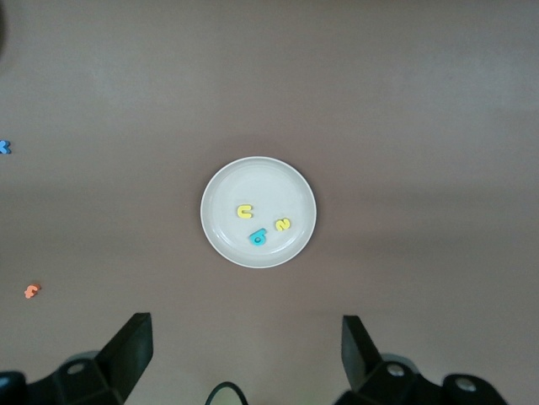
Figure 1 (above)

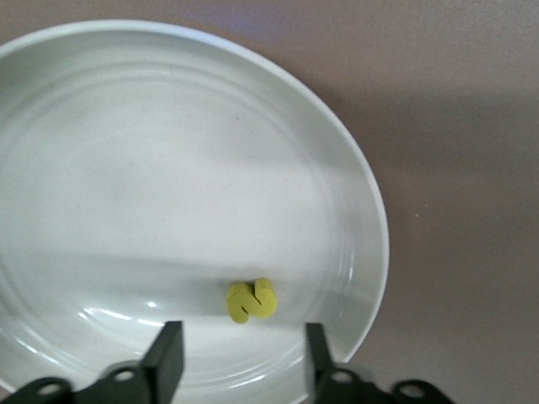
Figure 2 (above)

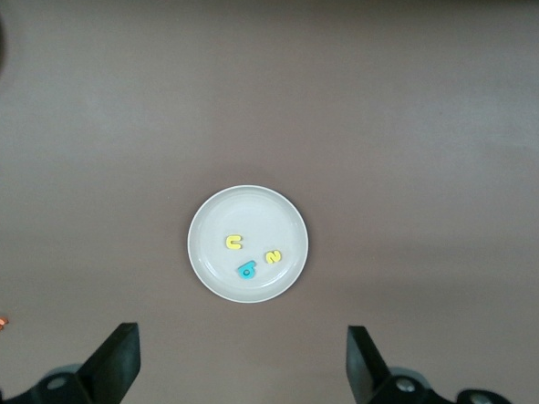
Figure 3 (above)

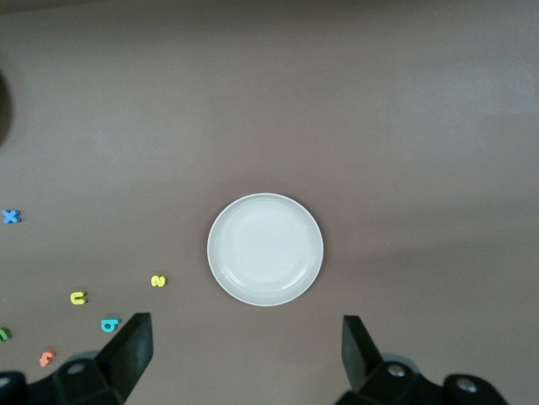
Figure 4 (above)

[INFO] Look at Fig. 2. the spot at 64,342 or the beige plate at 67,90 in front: The beige plate at 67,90
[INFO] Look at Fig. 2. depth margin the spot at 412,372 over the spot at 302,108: 7.6 centimeters
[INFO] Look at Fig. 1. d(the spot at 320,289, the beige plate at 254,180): 24.0 centimeters
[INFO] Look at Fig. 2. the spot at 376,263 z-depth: 16.5 centimeters
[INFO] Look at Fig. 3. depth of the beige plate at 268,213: 59.4 centimeters
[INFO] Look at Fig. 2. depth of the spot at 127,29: 12.5 centimeters
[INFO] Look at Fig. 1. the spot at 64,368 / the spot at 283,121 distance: 48.6 centimeters
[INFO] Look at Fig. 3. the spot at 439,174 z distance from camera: 58.8 centimeters
